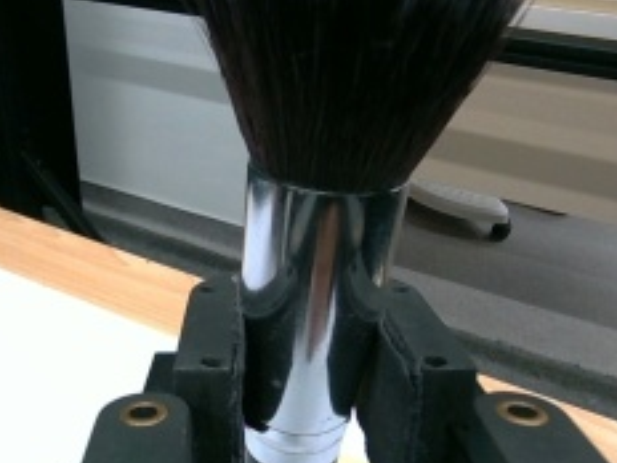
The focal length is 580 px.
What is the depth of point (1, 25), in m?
1.26
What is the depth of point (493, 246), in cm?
175.3
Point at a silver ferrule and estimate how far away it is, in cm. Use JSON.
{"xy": [320, 235], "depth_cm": 7.6}
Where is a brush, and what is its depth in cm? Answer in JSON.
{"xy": [357, 49], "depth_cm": 5.9}
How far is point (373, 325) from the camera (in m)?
0.09
